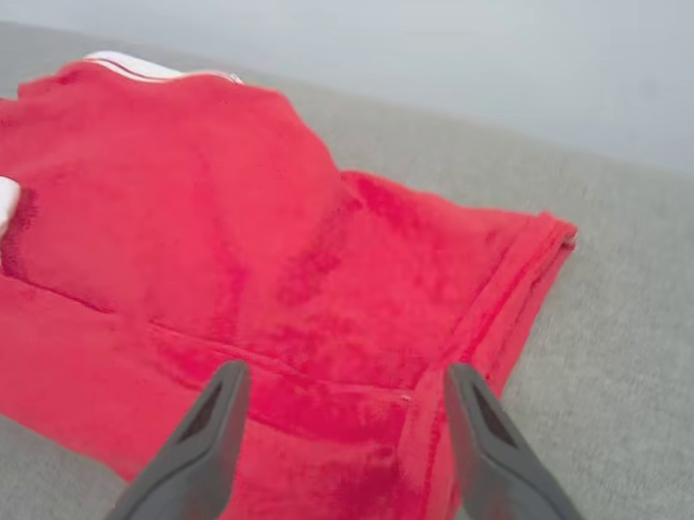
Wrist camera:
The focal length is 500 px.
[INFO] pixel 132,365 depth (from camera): 0.21 m
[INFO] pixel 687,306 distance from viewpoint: 0.25 m
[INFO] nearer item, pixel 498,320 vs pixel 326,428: pixel 326,428
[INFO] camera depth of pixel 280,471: 0.18 m
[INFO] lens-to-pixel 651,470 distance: 0.20 m
